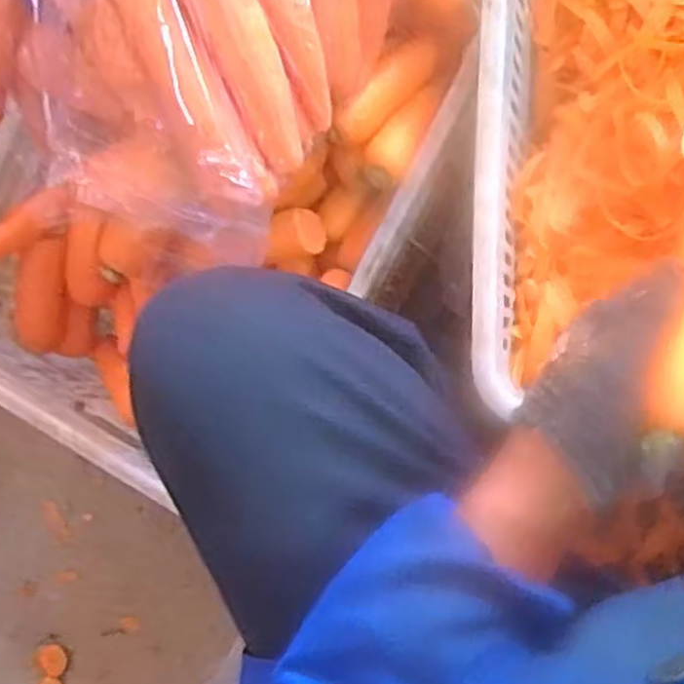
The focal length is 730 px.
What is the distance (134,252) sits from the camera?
0.710 meters

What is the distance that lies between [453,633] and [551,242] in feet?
1.334

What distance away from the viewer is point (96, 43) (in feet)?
1.746

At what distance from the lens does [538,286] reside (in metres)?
0.632

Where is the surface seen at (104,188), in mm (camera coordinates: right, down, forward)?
(-144, -98, 546)

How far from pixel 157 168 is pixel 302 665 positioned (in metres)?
0.338

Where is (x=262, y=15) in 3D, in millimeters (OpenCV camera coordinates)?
(-42, -209, 519)

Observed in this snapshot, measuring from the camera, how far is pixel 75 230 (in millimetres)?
763

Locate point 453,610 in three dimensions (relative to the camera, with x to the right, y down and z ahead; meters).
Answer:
(0.052, 0.123, 0.321)

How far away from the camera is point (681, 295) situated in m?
0.333

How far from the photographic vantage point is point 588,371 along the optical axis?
338mm

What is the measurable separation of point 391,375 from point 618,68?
14.93 inches

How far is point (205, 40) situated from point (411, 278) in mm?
300

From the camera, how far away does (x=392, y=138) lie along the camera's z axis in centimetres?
62.6

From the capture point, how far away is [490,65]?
1.838 ft

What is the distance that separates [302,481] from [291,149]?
255 mm

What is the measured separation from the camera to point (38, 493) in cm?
105.7

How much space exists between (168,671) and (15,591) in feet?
0.696
